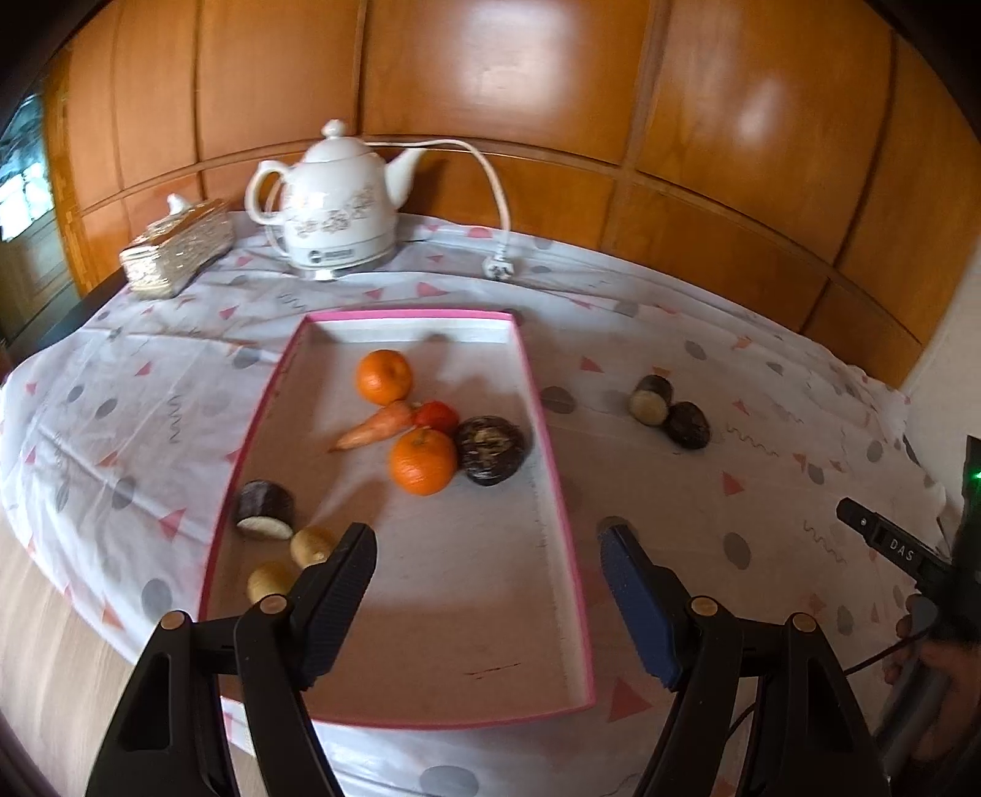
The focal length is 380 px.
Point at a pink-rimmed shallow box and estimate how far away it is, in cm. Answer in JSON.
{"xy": [468, 632], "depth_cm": 17.1}
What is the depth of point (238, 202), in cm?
49.7
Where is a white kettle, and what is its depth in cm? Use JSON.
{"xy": [342, 197], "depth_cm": 34.0}
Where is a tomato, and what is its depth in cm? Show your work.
Pixel: (437, 416)
Edges: (417, 410), (459, 422)
Size in pixels = sqrt((459 - 417)^2 + (422 - 410)^2) = 44 px
Real size ≈ 2.8 cm
Depth = focal length * real size / size in pixels = 380 * 2.8 / 44 = 24.2 cm
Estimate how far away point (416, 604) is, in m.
0.177
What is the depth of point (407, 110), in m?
0.373
